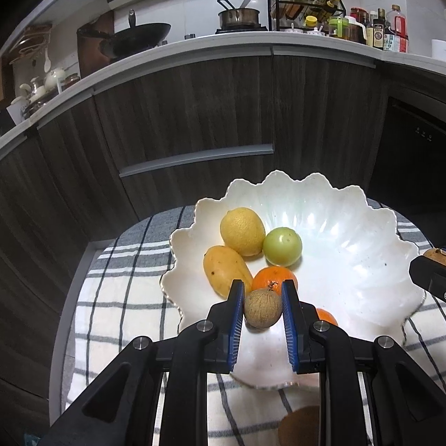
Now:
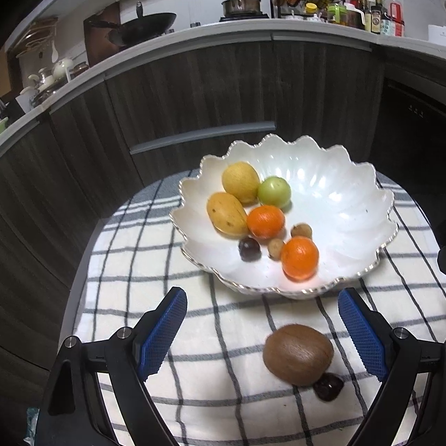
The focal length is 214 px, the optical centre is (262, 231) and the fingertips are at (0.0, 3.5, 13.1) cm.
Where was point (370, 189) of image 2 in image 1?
[390, 239]
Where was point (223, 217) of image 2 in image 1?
[223, 280]
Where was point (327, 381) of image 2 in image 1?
out of view
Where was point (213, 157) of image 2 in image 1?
[209, 200]
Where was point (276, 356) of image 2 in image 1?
[296, 439]
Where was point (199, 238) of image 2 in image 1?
[197, 309]
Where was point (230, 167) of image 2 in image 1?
[230, 214]
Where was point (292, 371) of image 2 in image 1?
out of view
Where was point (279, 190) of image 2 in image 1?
[289, 246]
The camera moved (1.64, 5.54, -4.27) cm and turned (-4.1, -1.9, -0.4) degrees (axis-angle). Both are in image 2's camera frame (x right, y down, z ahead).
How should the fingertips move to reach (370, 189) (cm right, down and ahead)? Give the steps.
In image 1: (390, 239)
Lens distortion: too large to triangulate
Estimated depth ≈ 27.5 cm
Right of the camera ≈ 15.5 cm
Down from the camera ≈ -6.0 cm
From the fingertips = (right, down, depth) − fingertips = (15.5, -6.0, 27.5) − (0.0, 3.5, 13.1) = (15.5, -9.5, 14.4) cm
Between the fingers? no
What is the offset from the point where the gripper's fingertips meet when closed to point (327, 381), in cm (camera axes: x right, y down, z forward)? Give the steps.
In image 1: out of view, so can't triangulate
Estimated depth ≈ 15.3 cm
Right of the camera ≈ 6.0 cm
Down from the camera ≈ 13.7 cm
From the fingertips = (right, down, depth) − fingertips = (6.0, 13.7, 15.3) − (0.0, 3.5, 13.1) = (6.0, 10.2, 2.2) cm
Between the fingers? no
